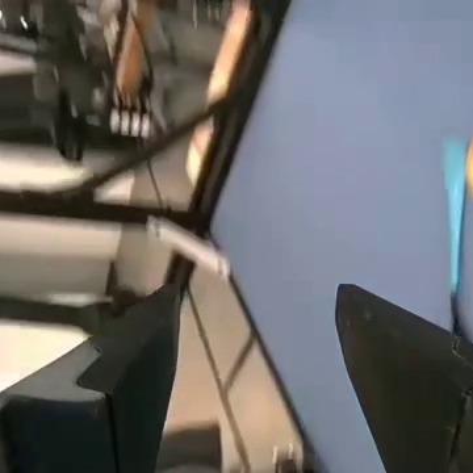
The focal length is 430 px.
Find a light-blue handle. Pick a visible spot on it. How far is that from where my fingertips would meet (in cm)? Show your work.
Where the fingertips would meet: at (268, 305), depth ~ 10.9 cm
Light-blue handle: at (453, 146), depth ~ 31.6 cm
Ahead = object depth - fingertip depth = 31.6 - 10.9 = 20.7 cm
Right of the fingertips ~ 15.8 cm
Down from the fingertips ~ -8.3 cm
Total distance = sqrt(ahead**2 + right**2 + down**2) = sqrt(20.7**2 + 15.8**2 + (-8.3)**2) = 27.3 cm
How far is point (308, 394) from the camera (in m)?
0.456
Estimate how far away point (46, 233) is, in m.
4.627
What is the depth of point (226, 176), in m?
0.682
